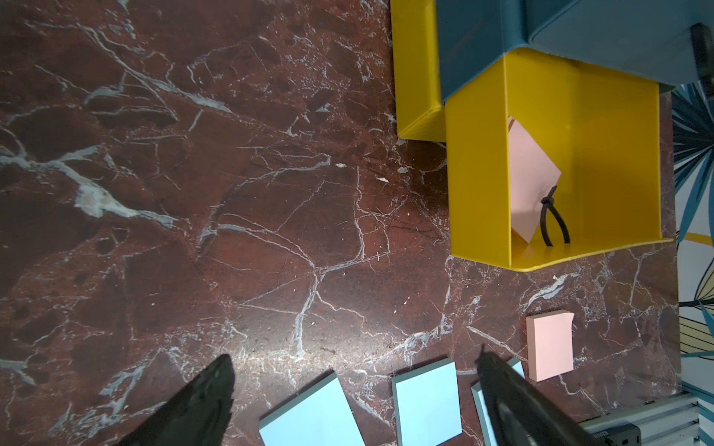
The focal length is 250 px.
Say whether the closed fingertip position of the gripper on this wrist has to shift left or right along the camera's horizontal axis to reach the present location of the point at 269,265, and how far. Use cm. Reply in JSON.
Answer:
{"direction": "left", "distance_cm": 8.1}

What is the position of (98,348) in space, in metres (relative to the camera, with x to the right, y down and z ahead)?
(-0.197, 0.090, 0.190)

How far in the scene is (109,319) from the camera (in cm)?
19.3

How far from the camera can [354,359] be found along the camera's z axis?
0.26 metres

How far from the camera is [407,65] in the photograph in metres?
0.25

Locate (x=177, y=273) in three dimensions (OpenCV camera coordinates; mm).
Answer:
(-150, 40, 210)

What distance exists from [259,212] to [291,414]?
17.4cm

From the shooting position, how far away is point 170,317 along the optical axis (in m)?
0.21

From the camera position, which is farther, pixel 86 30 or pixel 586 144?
pixel 586 144

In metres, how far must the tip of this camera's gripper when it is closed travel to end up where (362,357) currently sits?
0.18

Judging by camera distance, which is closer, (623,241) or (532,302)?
(623,241)

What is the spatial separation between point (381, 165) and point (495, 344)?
0.26 meters

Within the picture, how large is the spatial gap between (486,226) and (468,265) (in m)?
0.15

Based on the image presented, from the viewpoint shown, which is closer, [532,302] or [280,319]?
[280,319]

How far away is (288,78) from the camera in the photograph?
0.815ft

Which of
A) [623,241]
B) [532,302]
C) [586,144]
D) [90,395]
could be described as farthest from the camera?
[532,302]

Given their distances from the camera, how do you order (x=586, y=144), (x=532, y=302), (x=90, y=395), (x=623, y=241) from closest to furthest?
1. (x=90, y=395)
2. (x=623, y=241)
3. (x=586, y=144)
4. (x=532, y=302)

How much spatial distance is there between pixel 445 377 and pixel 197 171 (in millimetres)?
323

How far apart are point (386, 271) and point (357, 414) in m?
0.14

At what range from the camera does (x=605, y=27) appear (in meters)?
0.14

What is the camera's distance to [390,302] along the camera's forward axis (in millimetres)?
275

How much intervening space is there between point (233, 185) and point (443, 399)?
1.006 ft

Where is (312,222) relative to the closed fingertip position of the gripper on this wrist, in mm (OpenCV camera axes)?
(-44, -51, 155)

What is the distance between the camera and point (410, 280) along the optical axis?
285 mm

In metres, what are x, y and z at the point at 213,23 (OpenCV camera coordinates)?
(-0.130, -0.170, 0.228)

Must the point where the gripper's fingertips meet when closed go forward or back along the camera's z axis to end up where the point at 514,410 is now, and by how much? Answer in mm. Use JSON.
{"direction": "back", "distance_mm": 22}

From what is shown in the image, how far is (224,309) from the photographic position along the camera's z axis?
8.67 inches
